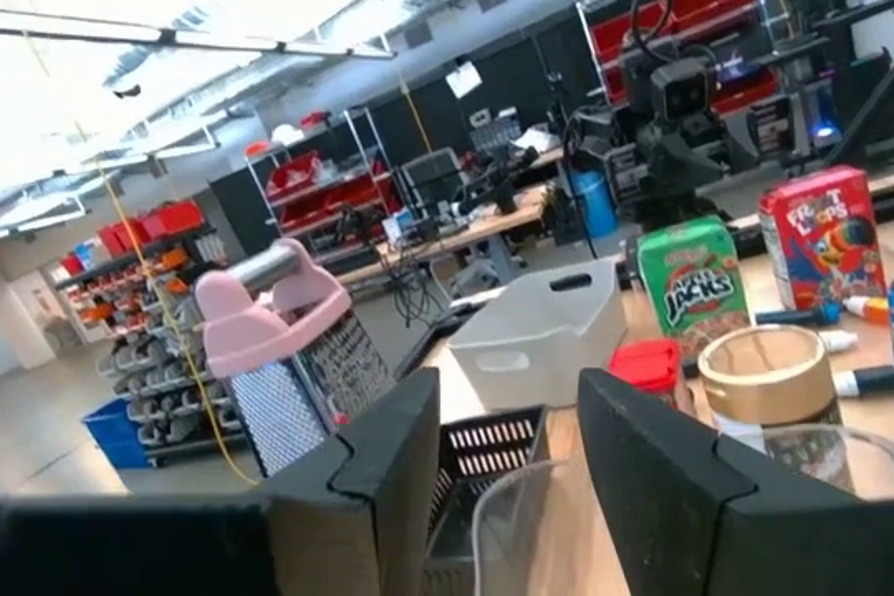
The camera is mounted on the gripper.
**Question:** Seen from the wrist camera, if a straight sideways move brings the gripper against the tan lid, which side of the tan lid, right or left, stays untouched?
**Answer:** Right.

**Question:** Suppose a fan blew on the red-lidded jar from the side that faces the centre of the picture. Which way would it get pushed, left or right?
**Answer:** Right.

